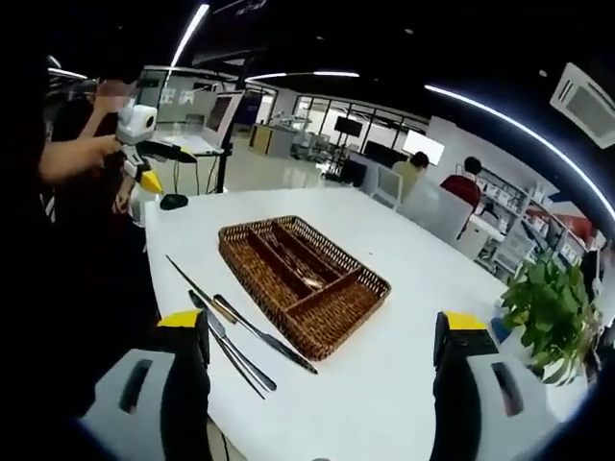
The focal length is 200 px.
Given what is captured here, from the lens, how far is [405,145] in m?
2.510

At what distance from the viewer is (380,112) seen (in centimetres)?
443.5

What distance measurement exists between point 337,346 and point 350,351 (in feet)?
0.125

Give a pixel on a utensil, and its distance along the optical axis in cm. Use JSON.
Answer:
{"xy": [233, 350], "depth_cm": 25.6}

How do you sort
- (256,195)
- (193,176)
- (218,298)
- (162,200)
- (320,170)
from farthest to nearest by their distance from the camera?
(320,170) > (193,176) > (256,195) > (162,200) > (218,298)

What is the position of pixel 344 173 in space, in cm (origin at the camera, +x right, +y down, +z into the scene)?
(55.5, -111.9, 426.4)

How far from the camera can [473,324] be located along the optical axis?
2.88 inches

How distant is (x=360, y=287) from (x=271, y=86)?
249.44 inches

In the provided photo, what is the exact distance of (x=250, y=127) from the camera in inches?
202.41

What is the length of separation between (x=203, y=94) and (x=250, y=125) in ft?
6.106

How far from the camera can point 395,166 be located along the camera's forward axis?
2193 millimetres

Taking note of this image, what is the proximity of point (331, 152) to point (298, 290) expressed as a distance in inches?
198.92

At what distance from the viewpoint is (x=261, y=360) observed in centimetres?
25.8

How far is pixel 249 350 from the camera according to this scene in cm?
26.7

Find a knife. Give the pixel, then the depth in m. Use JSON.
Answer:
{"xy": [264, 336], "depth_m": 0.298}

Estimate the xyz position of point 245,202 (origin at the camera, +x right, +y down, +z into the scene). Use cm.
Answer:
(-26.8, -8.4, 70.7)

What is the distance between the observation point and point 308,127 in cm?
511.3

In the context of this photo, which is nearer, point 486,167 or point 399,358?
point 399,358
